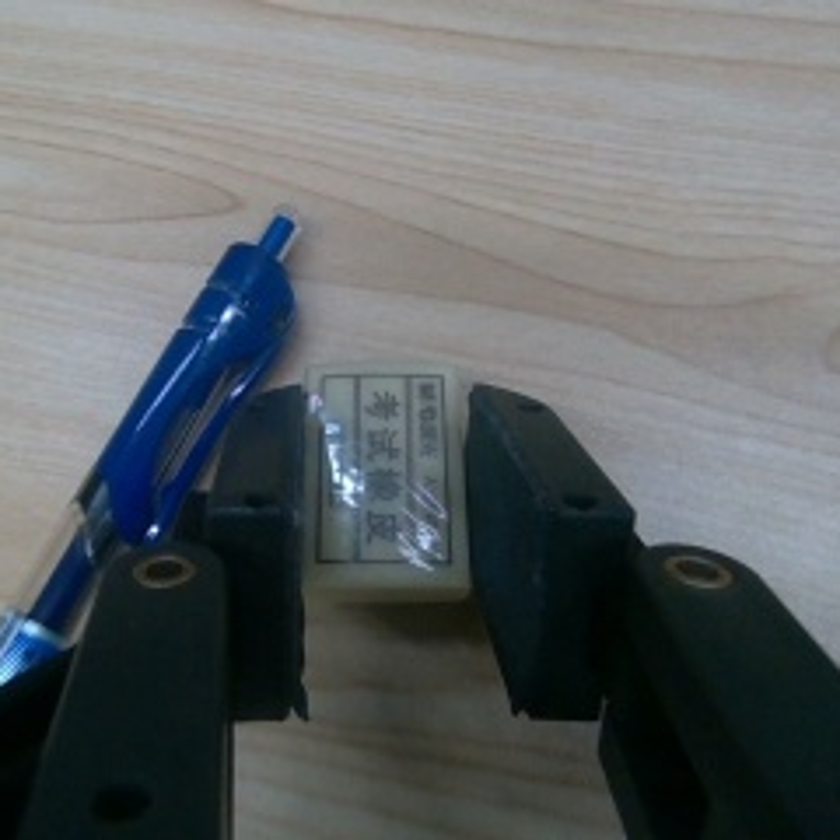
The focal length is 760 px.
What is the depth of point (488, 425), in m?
0.09
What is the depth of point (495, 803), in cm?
9.8
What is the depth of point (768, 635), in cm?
6.2
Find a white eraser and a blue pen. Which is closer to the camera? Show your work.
White eraser: pixel (383, 484), depth ≈ 8.8 cm
Blue pen: pixel (155, 460), depth ≈ 11.2 cm
Comparison: 8.8 < 11.2
Closer: white eraser
